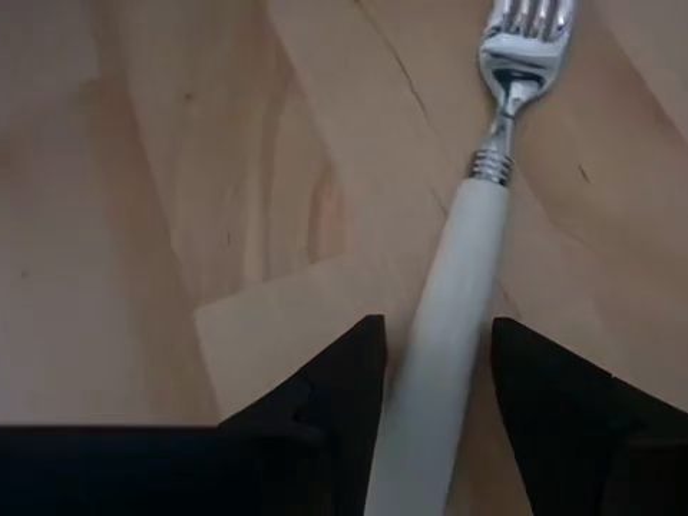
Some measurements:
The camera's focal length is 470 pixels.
three-part fingertip move to the fork	2 centimeters right, then 7 centimeters up, then 3 centimeters forward
the handle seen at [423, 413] distance (gripper tips)	2 centimeters
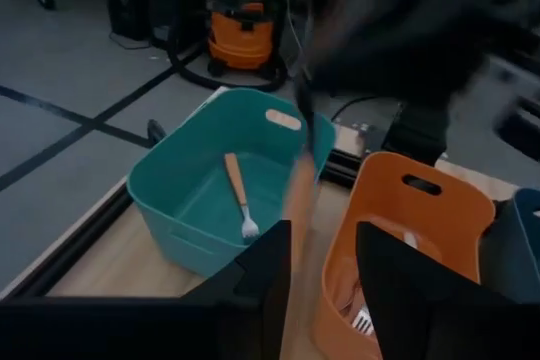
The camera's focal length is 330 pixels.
the fork seen at [250, 228] distance (gripper tips)	36 centimeters
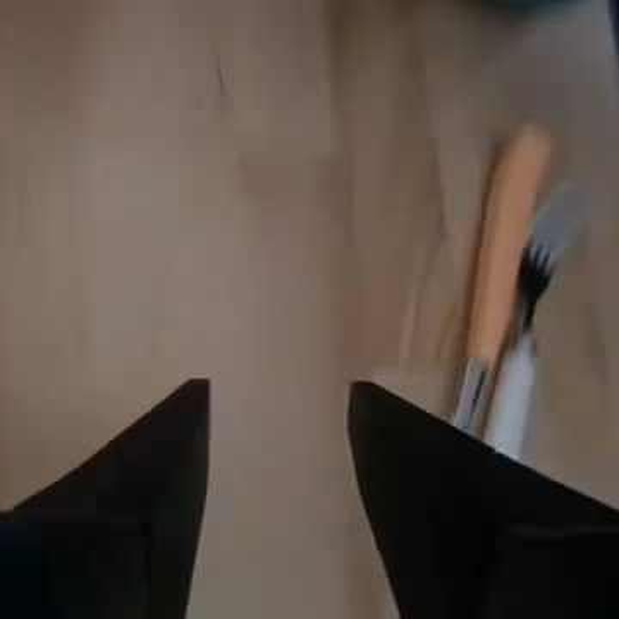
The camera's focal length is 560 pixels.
the handle seen at [506, 429] distance (gripper tips)	14 centimeters
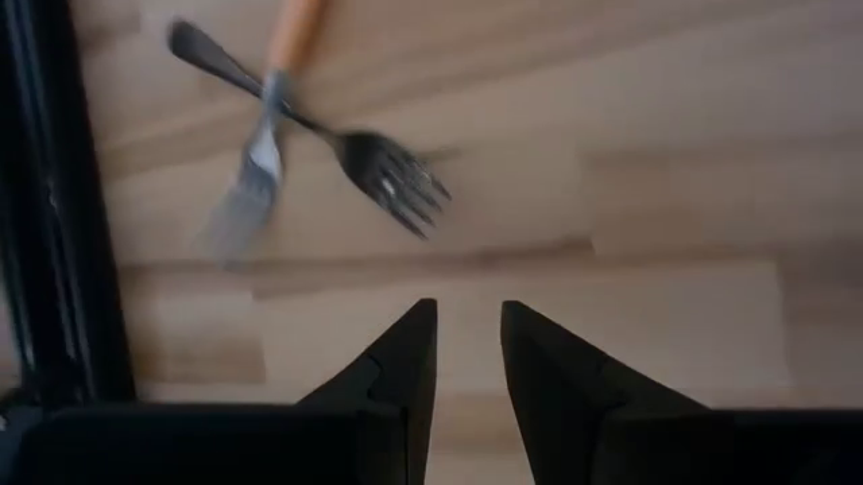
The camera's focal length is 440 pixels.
the dark fork distance (gripper tips)	8 centimeters
